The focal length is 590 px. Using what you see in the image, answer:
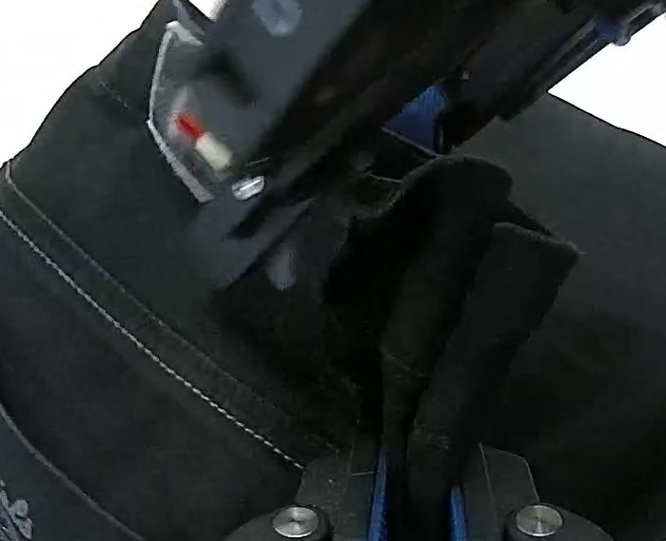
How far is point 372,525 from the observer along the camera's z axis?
84mm

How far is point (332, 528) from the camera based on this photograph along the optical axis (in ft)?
0.27

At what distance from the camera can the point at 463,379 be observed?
93mm

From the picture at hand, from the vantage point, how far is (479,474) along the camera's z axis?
9.3cm

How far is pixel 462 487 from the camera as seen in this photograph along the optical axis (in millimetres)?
91

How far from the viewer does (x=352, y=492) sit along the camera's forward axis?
0.302 ft

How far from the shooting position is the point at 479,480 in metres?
0.09

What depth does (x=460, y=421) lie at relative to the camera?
9.2 cm

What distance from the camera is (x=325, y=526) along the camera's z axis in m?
0.08
